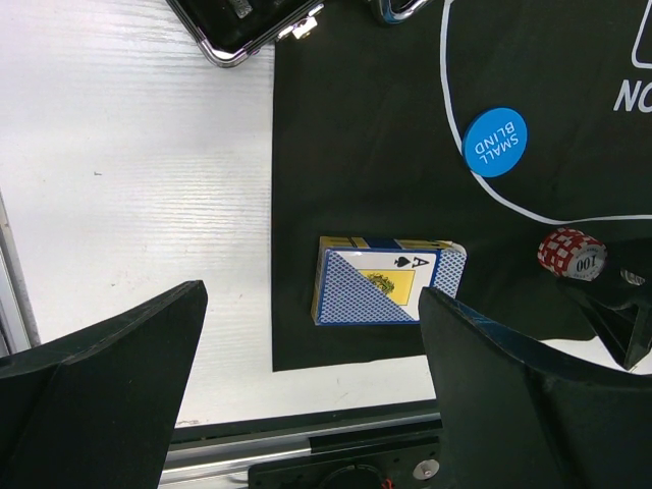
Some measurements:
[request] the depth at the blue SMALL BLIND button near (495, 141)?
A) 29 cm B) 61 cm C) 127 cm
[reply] A)
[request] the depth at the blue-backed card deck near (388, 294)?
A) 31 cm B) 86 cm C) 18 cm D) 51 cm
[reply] A)
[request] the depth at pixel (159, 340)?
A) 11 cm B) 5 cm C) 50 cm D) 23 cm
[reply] A)
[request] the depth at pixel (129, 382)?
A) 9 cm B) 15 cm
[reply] A)
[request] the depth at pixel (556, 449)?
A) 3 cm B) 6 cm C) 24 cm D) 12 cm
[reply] B)
